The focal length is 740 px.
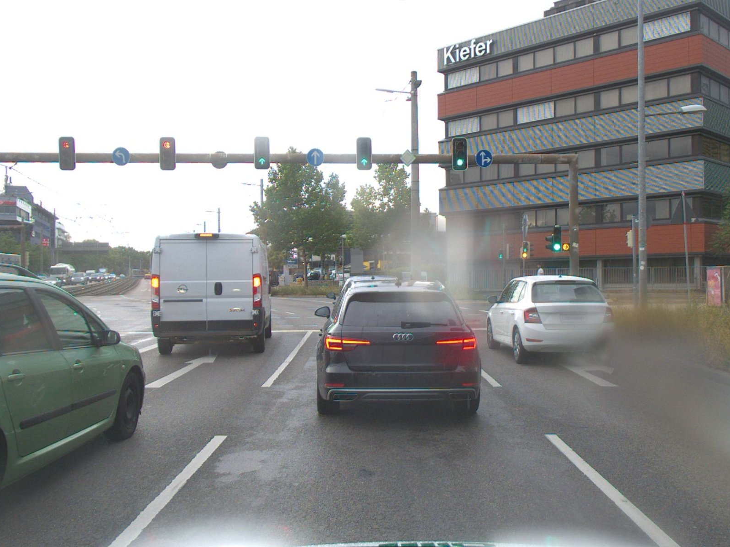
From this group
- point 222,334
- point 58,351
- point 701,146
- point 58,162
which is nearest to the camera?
point 58,351

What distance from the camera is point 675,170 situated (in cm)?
4905

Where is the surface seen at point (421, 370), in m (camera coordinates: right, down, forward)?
(0.56, 0.91, 7.25)

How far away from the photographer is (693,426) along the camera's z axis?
23.9 feet

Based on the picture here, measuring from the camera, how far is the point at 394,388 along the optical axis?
7.20m

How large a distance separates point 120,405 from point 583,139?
51885mm

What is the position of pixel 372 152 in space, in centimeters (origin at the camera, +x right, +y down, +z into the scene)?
(27, -390, 2488)

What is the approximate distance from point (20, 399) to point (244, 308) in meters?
9.05

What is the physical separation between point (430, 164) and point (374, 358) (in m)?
18.5

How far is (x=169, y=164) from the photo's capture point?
978 inches

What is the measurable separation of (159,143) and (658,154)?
45895mm

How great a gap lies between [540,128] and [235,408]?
52.1 m

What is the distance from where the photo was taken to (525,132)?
189 feet

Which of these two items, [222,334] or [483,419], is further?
[222,334]

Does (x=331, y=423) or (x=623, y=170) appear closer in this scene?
(x=331, y=423)

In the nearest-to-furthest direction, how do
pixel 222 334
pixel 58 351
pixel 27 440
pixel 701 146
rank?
1. pixel 27 440
2. pixel 58 351
3. pixel 222 334
4. pixel 701 146

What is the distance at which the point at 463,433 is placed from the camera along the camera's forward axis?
7177 millimetres

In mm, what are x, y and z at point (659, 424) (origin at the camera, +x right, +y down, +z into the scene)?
(2984, 1460, 7333)

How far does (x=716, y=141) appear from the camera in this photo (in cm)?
5319

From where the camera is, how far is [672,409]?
8143mm

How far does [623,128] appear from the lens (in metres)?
51.8

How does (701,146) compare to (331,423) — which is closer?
(331,423)

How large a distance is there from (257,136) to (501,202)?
37.8 meters
